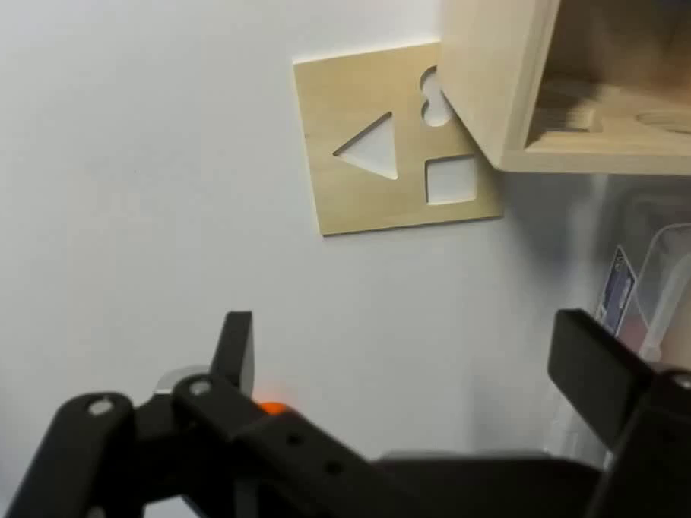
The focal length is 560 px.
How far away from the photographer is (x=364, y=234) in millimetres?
424

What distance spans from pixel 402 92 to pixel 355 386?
0.908 feet

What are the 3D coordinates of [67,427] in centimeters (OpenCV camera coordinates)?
(-5.1, 3.1, 9.8)

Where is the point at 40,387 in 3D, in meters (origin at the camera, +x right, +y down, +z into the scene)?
(-0.293, 0.124, 0.514)

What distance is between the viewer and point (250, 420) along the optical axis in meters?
0.10

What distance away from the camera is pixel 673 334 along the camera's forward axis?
1.281 ft

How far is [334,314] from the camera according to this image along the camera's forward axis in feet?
1.54

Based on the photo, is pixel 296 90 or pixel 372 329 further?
pixel 372 329

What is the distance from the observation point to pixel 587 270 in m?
0.45

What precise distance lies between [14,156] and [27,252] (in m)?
0.08

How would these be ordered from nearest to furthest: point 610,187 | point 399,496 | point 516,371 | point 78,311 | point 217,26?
point 399,496
point 217,26
point 610,187
point 78,311
point 516,371

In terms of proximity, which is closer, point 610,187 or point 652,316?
point 652,316

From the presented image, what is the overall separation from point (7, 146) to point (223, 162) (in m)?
0.15

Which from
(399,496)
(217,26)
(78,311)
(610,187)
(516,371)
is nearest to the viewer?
(399,496)

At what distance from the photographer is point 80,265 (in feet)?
1.42

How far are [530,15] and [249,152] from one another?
0.22 metres

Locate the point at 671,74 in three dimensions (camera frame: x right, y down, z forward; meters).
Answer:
(0.191, -0.109, 0.346)

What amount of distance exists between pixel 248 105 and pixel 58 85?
125 mm

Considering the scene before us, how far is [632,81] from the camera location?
0.36 metres

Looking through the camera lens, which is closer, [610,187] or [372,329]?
[610,187]

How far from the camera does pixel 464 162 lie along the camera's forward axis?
0.39m

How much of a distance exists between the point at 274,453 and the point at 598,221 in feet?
1.29

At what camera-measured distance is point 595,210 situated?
1.371 ft
